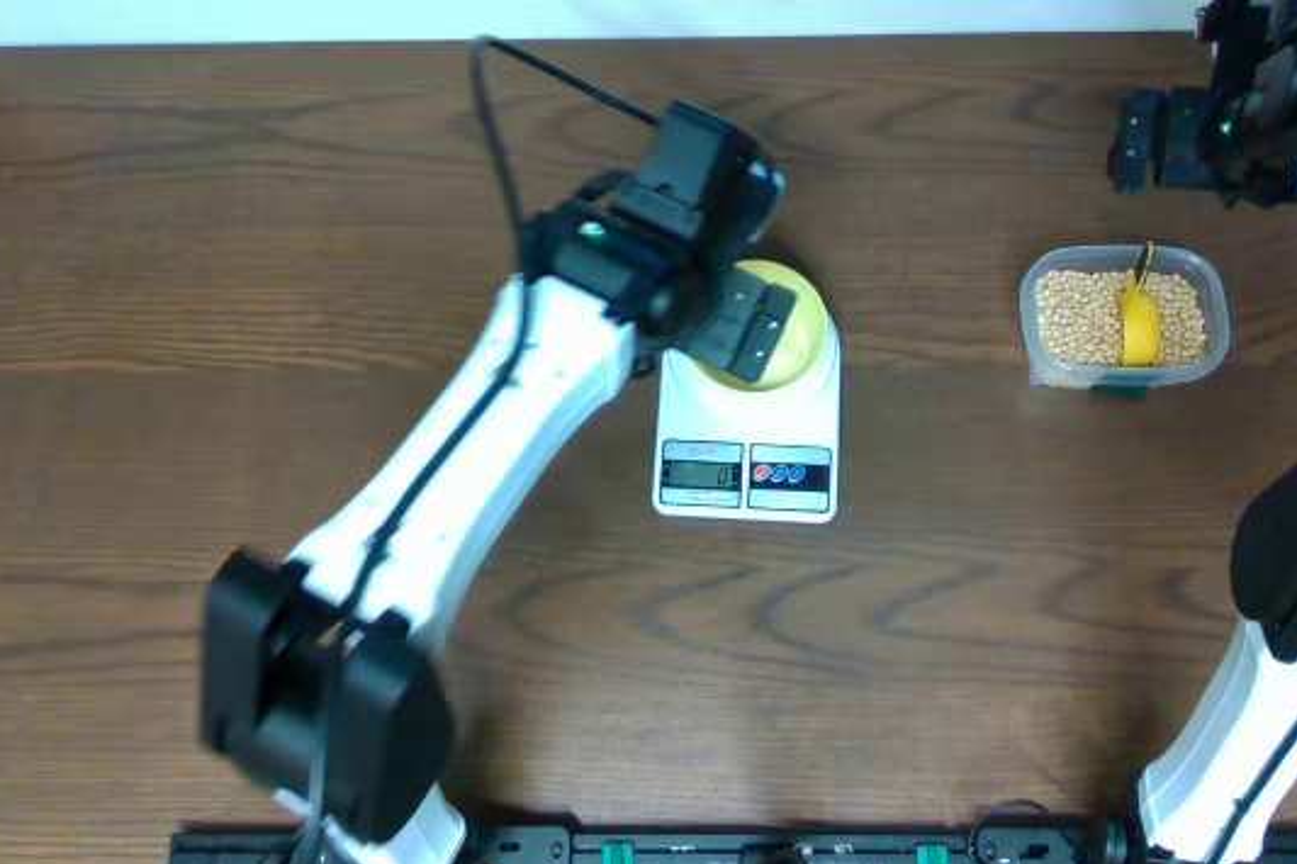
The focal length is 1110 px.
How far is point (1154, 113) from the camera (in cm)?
75.3
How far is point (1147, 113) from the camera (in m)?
0.753
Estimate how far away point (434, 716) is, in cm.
46.7
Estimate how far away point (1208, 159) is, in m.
0.726
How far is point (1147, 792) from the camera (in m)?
0.683
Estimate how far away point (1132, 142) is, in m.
0.756
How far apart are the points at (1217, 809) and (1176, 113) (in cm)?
43.8
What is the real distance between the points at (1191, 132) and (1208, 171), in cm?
2.8
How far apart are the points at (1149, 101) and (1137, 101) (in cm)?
0.8
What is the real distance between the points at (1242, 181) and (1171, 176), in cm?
4.3
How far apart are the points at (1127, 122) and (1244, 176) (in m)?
0.087
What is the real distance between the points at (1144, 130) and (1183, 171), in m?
0.041
